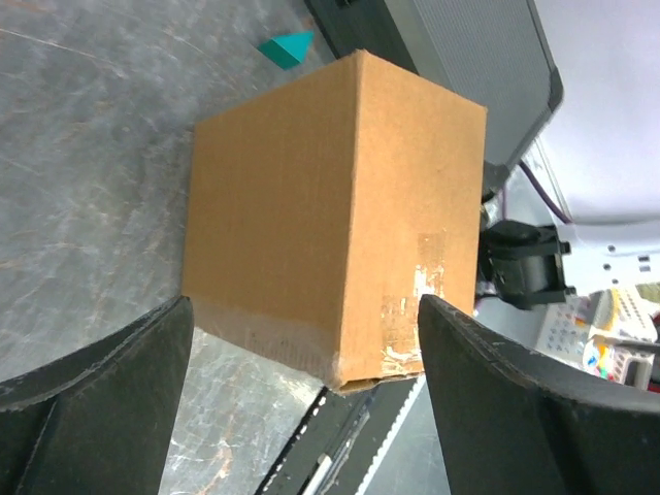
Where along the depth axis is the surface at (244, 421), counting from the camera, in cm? 39.5
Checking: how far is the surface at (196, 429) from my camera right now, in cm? 36.5
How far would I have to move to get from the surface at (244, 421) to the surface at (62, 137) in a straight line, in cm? 27.3
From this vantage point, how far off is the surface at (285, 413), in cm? 42.4
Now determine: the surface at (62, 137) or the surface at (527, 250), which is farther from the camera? surface at (527, 250)
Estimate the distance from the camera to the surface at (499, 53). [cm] 45.7
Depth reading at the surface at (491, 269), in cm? 51.2
